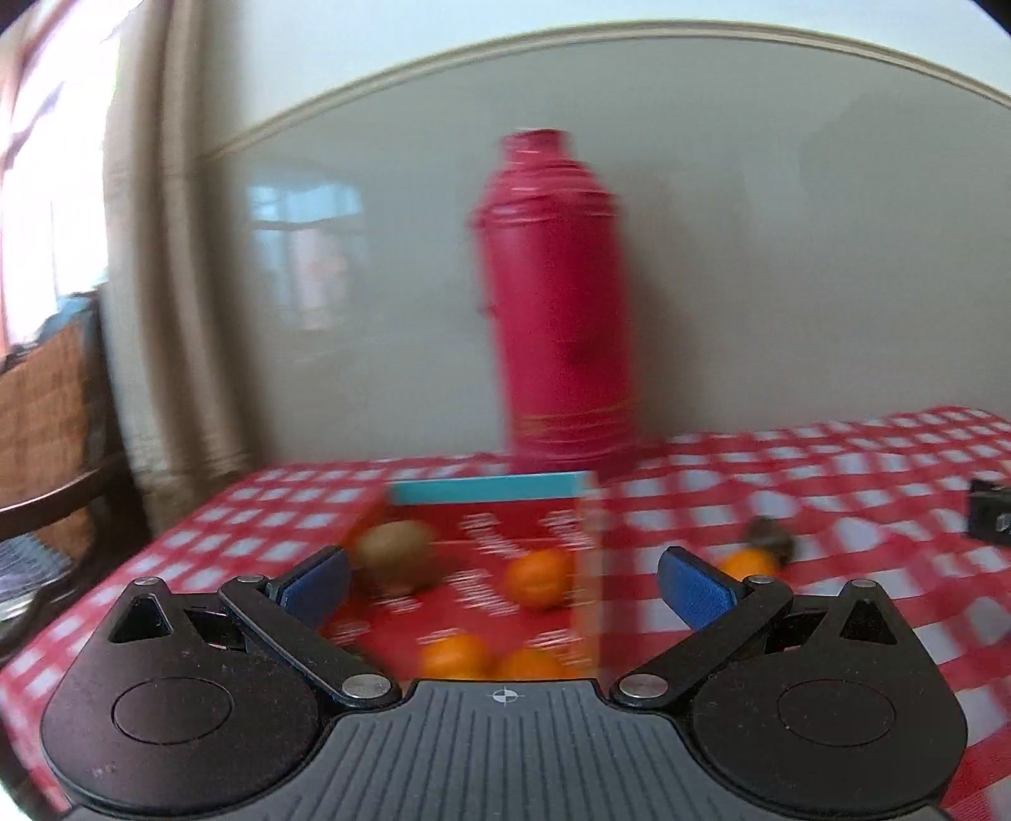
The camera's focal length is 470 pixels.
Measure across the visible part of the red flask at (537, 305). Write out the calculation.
Actual size ≈ 13.2 cm
Endpoints: (490, 311), (624, 296)
Size in the image = √((624 − 490)² + (311 − 296)²) = 135 px
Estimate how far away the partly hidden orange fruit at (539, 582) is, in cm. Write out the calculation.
Actual size ≈ 3.7 cm
Endpoints: (539, 550), (539, 609)
Size in the image = 609 − 550 = 59 px
Distance from the camera = focal length × actual size / size in the image = 470 × 3.7 / 59 = 29.5 cm
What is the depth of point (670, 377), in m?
0.56
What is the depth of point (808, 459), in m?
0.42
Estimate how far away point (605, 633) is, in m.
0.26
